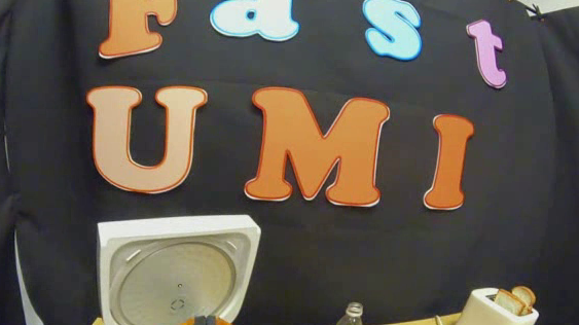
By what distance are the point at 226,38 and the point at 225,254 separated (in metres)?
0.639

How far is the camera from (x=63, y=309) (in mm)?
784

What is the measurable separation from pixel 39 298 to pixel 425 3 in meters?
1.685

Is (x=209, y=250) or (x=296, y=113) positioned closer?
(x=209, y=250)

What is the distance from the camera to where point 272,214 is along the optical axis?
84.5 cm

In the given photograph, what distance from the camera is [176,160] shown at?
79.9 centimetres

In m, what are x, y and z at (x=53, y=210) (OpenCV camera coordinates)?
(-0.675, 0.152, 0.767)

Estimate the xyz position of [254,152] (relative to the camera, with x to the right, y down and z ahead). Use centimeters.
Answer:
(-8.7, -2.8, 82.8)

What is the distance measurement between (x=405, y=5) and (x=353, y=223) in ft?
2.548

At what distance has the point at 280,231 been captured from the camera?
851 millimetres

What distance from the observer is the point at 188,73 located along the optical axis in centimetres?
79.3

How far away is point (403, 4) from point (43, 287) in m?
1.541

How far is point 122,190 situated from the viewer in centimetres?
78.9

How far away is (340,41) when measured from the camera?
0.861 m

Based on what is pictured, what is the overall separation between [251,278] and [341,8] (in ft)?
2.961

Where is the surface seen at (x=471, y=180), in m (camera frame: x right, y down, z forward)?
(0.601, 0.050, 0.952)

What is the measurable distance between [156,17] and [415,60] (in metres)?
0.751

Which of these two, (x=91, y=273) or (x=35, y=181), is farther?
(x=91, y=273)

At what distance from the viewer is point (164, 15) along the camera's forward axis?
2.548 feet

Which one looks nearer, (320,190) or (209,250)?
(209,250)

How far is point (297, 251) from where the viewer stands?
2.830 feet
